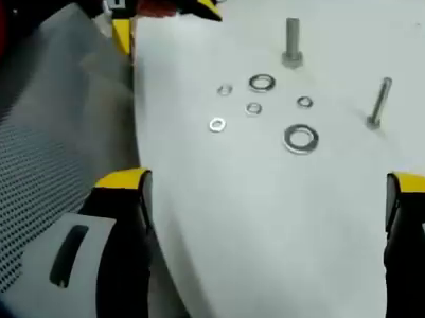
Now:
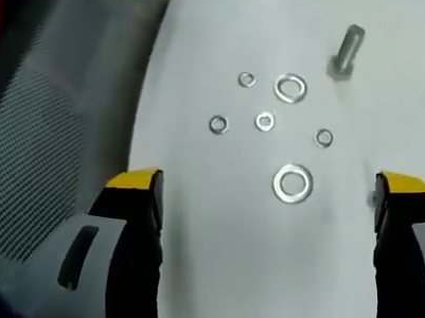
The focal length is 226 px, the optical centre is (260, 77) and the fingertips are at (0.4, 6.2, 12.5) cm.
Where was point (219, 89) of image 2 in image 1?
[206, 102]
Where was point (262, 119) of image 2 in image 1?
[249, 108]
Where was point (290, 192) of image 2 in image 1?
[300, 144]
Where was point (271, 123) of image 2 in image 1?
[258, 108]
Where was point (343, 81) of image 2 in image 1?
[299, 66]
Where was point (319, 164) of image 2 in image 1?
[312, 119]
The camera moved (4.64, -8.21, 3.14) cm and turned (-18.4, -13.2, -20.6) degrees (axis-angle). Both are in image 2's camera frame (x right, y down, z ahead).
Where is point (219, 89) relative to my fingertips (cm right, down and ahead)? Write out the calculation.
Same point in image 1: (206, 102)
Lens distortion: small
Without the rotation = (206, 102) rotated by (18.4, 13.2, 20.6) degrees = (266, 19)
Parallax in y = 19 - 89 = -70 px
Pixels from centre = 19 - 77 = -58 px
Depth = (focal length · move down - pixels from centre · move ahead) / parallax = (226 · (-8.21) - (-58) · 3.14) / (-70) = (-1855.46 - (-182.12)) / (-70) = -1673.34 / (-70) = 23.9 cm
Right of the camera = (x - centre x) · depth / focal length = (219 - 260) · 23.9 / 226 = -4.3 cm
Down from the camera = (y - centre y) · depth / focal length = (89 - 77) · 23.9 / 226 = 1.3 cm
From the fingertips = (right, down, depth) - fingertips = (-4.3, 1.3, 23.9) - (0.4, 6.2, 12.5) = (-4.7, -4.9, 11.4) cm
If I closed now, would that point be between the fingertips? no
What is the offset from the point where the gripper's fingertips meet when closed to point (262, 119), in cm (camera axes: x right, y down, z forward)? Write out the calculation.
Same point in image 1: (249, 108)
Lens distortion: small
Without the rotation = (249, 108) rotated by (18.4, 13.2, 20.6) degrees = (304, 40)
Parallax in y = 40 - 119 = -79 px
Pixels from centre = 40 - 77 = -37 px
Depth = (focal length · move down - pixels from centre · move ahead) / parallax = (226 · (-8.21) - (-37) · 3.14) / (-79) = (-1855.46 - (-116.18)) / (-79) = -1739.28 / (-79) = 22.0 cm
Right of the camera = (x - centre x) · depth / focal length = (262 - 260) · 22.0 / 226 = 0.2 cm
Down from the camera = (y - centre y) · depth / focal length = (119 - 77) · 22.0 / 226 = 4.1 cm
From the fingertips = (right, down, depth) - fingertips = (0.2, 4.1, 22.0) - (0.4, 6.2, 12.5) = (-0.2, -2.1, 9.5) cm
If I closed now, would that point be between the fingertips? no
